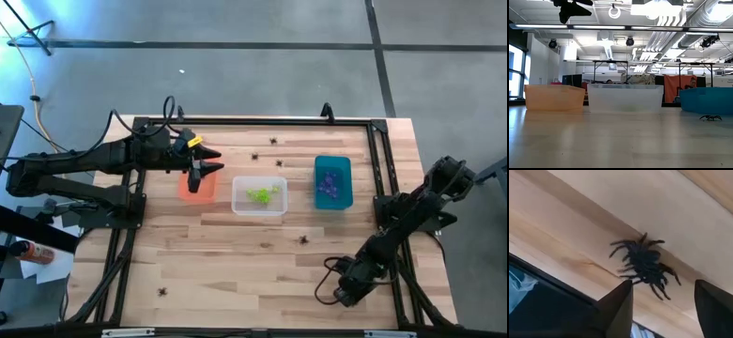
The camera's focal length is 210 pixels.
Could you tell me how far to the left or right the black spider at pixel [643, 262] is from the fingers in centimetres?
1.3 centimetres to the left
How far away along the pointing direction is the black spider at pixel [643, 262] from the gripper fingertips in centimetres?
0.8 centimetres
